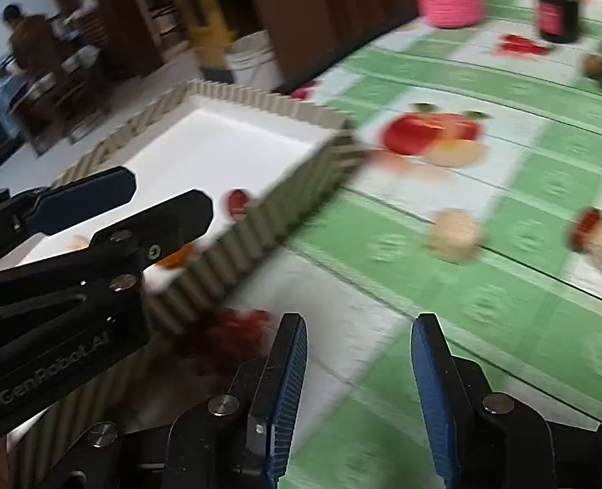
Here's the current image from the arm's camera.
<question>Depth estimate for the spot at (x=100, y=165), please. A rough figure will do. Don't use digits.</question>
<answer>Three hundred sixty-one millimetres</answer>
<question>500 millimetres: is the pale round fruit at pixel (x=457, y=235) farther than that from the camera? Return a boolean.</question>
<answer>False</answer>
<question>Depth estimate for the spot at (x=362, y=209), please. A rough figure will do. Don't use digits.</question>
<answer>Two hundred sixty-three millimetres</answer>
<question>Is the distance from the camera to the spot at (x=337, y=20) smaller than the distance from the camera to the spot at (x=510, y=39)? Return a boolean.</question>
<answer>False</answer>
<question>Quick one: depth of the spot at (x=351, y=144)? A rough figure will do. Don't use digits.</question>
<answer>Two hundred sixty-eight millimetres</answer>
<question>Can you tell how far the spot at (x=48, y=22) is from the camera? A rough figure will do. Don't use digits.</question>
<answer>Two thousand four hundred one millimetres</answer>
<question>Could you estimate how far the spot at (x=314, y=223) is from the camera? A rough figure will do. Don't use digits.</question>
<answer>Two hundred sixty-eight millimetres</answer>
